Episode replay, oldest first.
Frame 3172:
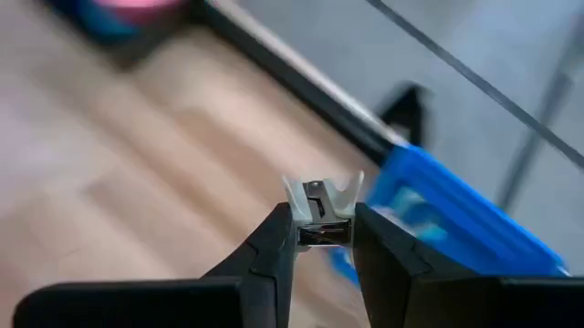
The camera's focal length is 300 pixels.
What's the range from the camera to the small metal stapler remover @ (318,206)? 113 millimeters.
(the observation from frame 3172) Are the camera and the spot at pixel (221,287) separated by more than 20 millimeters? Yes.
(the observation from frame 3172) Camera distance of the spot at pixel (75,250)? 212 millimeters.
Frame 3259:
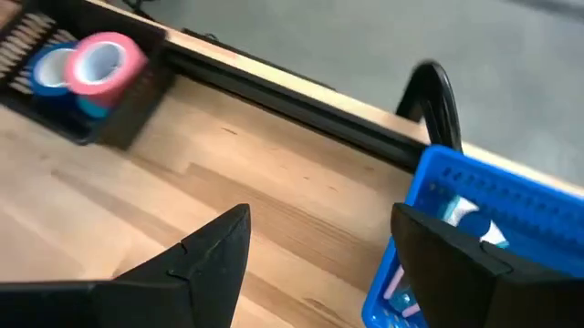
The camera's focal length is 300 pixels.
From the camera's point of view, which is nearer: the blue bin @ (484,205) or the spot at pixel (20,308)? The spot at pixel (20,308).
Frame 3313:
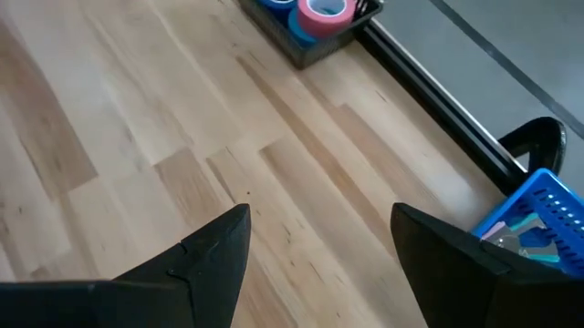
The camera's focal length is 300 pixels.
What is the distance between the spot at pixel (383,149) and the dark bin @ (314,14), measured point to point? 159 millimeters.
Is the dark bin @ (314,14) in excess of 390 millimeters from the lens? No.
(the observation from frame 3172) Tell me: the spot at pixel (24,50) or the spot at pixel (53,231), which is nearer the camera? The spot at pixel (53,231).
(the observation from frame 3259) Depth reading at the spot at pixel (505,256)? 66 millimeters.
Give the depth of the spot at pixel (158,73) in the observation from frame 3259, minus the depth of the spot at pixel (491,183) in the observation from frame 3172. -1126 millimeters.
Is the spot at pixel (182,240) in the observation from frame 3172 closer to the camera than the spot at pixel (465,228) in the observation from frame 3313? Yes.
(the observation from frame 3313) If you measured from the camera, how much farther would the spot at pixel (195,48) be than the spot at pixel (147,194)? 65 millimeters.
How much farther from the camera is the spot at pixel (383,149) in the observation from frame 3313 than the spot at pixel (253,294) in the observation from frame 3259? 95 millimeters.
